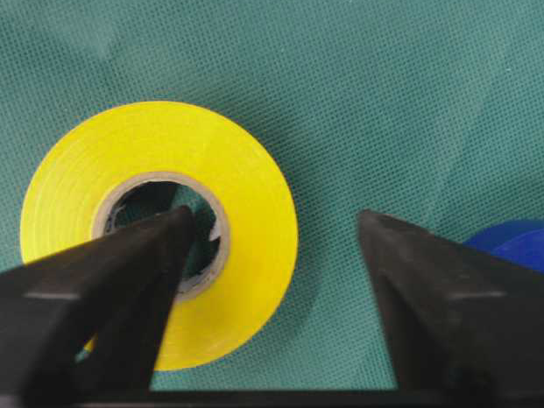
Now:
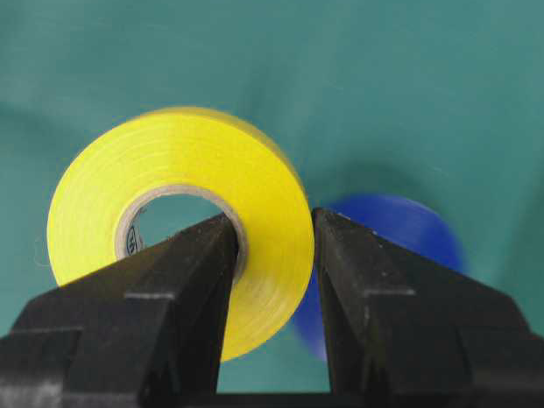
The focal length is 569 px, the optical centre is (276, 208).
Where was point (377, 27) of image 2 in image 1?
out of view
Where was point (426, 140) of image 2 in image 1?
out of view
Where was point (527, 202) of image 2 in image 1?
out of view
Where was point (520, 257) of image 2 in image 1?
out of view
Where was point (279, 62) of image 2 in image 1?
[447, 32]
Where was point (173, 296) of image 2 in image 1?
on the gripper
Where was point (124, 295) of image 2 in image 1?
on the gripper
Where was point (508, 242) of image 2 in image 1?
out of view
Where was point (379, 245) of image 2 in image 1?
on the gripper
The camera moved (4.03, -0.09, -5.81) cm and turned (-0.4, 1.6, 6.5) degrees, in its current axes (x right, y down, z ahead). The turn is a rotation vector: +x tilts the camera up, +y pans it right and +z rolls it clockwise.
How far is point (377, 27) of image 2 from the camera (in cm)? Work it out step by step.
Match in image 1: out of view, so can't triangulate
Depth ~ 24.0 cm
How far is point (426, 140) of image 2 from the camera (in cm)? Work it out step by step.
Match in image 1: out of view, so can't triangulate
Depth ~ 24.7 cm
